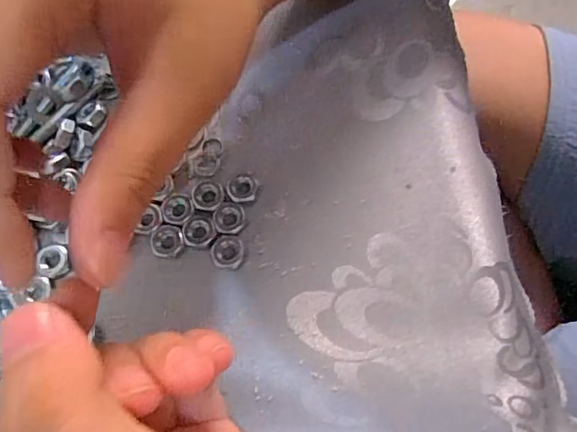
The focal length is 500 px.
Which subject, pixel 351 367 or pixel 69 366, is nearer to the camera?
pixel 69 366

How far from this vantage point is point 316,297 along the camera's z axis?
0.662 feet

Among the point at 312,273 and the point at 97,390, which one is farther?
the point at 312,273

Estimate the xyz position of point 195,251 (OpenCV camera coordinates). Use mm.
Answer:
(-38, 15, 207)

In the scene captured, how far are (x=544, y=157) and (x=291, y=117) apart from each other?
0.860 feet

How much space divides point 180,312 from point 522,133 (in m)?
0.312

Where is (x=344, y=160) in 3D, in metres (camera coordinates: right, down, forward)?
(0.024, -0.024, 0.220)

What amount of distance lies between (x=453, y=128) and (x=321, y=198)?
68 mm

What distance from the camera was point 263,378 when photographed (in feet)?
0.626

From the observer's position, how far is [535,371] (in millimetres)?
196

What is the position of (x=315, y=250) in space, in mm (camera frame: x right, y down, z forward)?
(11, 14, 208)

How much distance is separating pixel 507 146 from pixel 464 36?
9.9 cm

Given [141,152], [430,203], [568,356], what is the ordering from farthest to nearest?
[568,356] → [430,203] → [141,152]

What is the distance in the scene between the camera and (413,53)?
0.237 m

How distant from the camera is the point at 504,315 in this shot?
199mm

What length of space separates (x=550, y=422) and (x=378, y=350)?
7.0cm

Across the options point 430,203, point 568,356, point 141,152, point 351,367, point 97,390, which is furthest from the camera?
point 568,356

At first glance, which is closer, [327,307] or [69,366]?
[69,366]

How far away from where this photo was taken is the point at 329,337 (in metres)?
0.196

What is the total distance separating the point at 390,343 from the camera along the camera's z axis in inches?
7.67

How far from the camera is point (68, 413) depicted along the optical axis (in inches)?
3.69

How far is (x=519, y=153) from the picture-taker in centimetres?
40.2

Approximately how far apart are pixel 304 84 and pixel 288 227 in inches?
2.71
